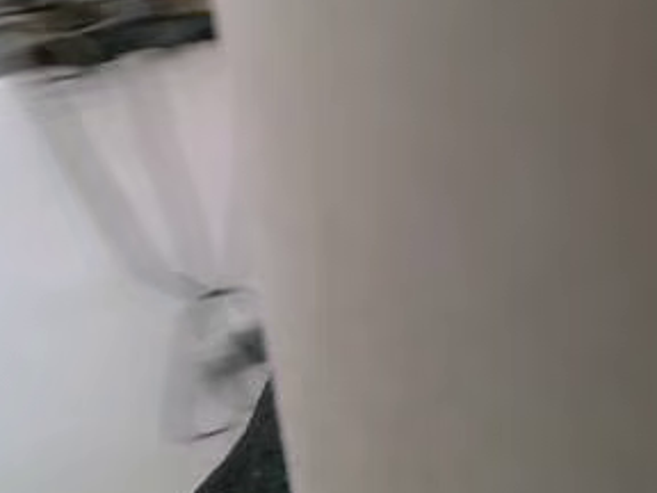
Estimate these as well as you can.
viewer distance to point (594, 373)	5.3 cm
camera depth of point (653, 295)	5.1 cm
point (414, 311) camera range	5.7 cm
